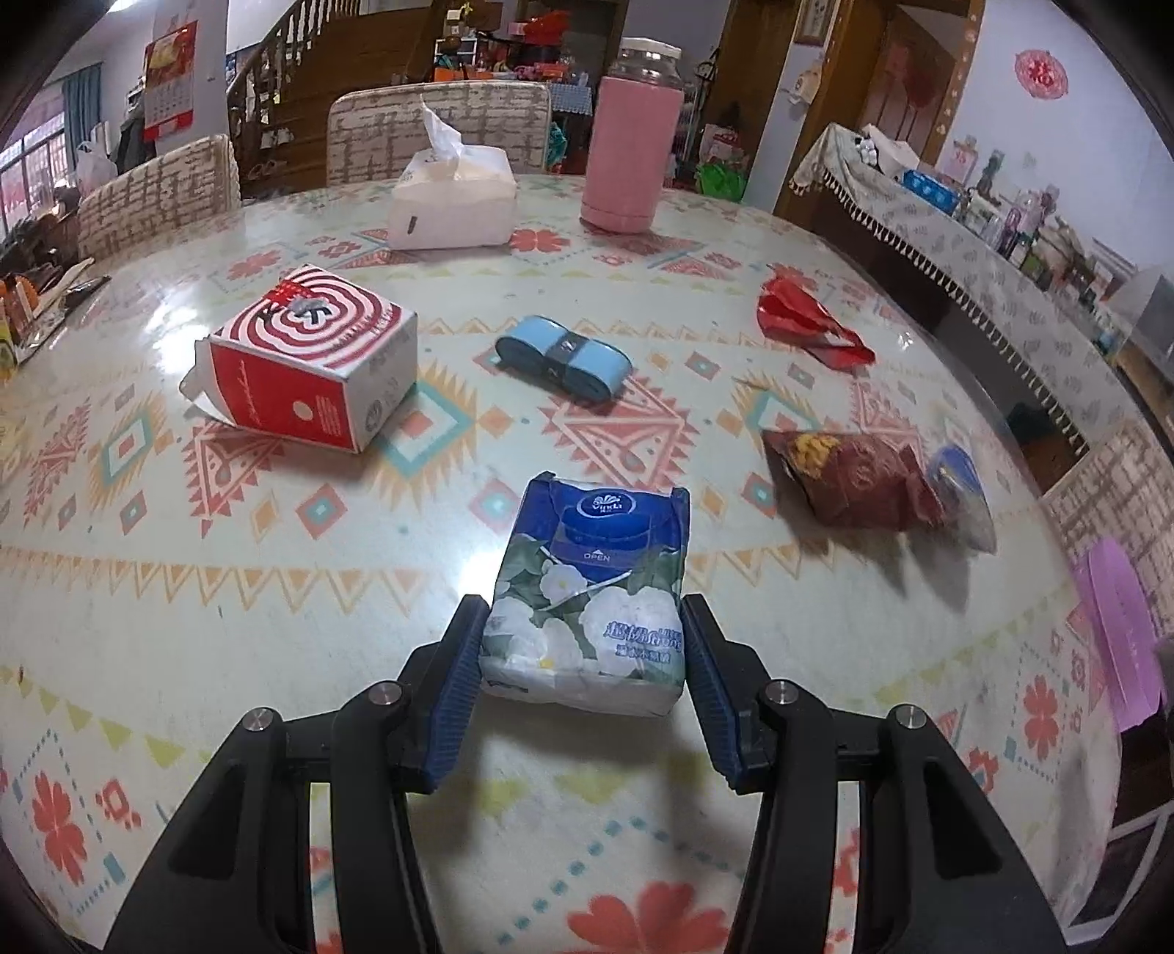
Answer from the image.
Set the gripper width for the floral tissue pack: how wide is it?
4.8 cm

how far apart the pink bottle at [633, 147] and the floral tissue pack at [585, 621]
36.2 cm

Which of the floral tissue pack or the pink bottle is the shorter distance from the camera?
the floral tissue pack

